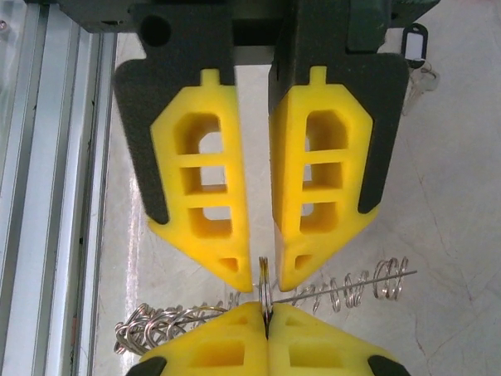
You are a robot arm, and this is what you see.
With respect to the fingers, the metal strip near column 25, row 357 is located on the left.
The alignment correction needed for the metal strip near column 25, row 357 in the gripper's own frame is 16.7cm left and 12.6cm down.
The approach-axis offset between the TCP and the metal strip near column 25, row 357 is 8.6cm.
